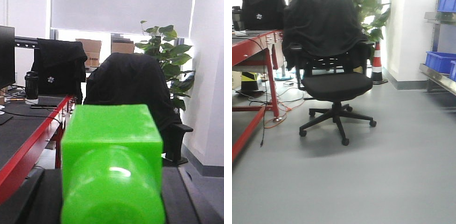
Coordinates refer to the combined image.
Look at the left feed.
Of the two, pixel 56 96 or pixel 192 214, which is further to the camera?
pixel 56 96

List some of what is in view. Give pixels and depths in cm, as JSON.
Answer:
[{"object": "bright green block", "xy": [112, 142], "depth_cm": 8.6}]

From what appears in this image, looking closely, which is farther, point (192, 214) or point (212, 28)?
point (212, 28)

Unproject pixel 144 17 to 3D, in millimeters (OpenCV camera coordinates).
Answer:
(368, -1076, 3230)

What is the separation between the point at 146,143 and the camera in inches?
3.41

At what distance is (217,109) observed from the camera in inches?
101.68

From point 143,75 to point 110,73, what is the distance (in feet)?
0.767

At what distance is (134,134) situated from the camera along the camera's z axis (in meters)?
0.091

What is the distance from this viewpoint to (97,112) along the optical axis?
0.372 ft

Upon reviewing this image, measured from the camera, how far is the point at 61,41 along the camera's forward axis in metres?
2.048

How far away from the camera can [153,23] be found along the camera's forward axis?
10.622 ft

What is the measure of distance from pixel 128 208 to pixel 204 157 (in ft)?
9.072

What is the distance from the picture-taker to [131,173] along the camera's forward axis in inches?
3.11

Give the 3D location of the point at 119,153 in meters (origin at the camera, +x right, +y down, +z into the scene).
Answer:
(0.002, 0.012, 0.084)

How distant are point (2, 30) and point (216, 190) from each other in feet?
6.847

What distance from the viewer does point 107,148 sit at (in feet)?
0.282

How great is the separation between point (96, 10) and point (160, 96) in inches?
69.11

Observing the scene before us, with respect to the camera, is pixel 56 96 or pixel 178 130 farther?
pixel 56 96
